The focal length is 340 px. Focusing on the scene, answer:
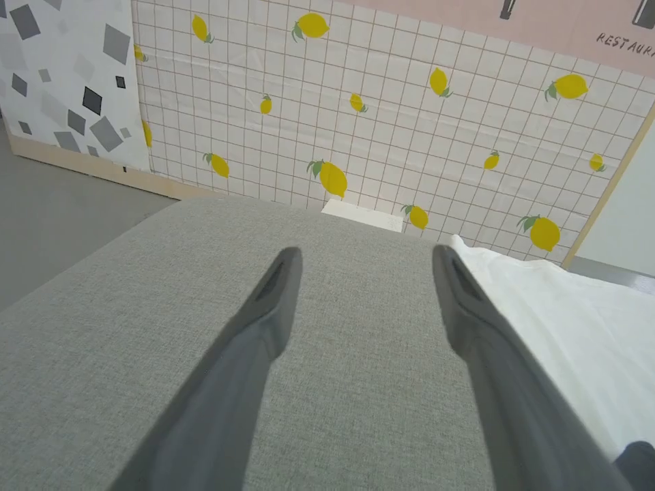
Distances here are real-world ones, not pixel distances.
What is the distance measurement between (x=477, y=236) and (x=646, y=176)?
1.645 ft

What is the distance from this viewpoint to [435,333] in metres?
0.28

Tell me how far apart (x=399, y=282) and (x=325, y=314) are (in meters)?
0.09

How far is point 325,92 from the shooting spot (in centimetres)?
82.3

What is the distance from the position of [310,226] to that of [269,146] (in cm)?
59.6

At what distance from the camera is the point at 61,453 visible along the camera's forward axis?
0.18m

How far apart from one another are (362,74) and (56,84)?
92.0 centimetres

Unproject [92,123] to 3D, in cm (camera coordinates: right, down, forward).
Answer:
(-72.0, -37.4, 105.0)

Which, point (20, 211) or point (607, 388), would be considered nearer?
point (607, 388)

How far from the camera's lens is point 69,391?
212mm

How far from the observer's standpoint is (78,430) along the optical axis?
0.637 ft

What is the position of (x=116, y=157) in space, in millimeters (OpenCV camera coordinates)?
(-669, -280, 1095)

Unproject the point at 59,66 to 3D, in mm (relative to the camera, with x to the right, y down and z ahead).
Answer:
(-770, -515, 970)

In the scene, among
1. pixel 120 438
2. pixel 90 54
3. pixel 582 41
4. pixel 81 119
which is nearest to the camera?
pixel 120 438

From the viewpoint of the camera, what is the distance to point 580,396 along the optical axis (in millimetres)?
235

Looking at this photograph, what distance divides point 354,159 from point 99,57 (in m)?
0.75

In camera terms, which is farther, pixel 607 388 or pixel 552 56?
pixel 552 56

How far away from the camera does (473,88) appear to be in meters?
0.73

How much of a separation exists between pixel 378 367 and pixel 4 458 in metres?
0.22

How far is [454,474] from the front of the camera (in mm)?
189

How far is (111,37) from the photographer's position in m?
0.88

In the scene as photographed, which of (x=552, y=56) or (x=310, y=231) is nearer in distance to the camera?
(x=310, y=231)

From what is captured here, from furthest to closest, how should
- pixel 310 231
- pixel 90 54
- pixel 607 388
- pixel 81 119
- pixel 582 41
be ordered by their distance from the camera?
pixel 81 119 > pixel 90 54 > pixel 582 41 > pixel 310 231 > pixel 607 388
